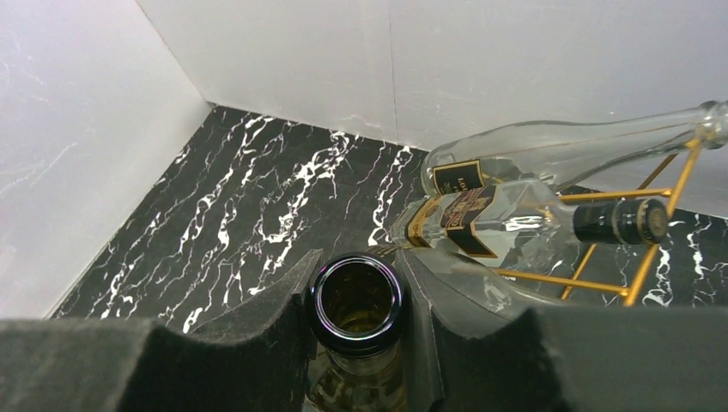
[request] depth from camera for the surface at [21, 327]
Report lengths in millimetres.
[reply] around 34 mm
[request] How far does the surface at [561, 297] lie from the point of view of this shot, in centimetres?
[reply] around 42.0 cm
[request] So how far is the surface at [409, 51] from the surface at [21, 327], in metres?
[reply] around 0.459 m
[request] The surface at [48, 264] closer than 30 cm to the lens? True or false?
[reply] false
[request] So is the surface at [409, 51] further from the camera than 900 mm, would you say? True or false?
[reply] false
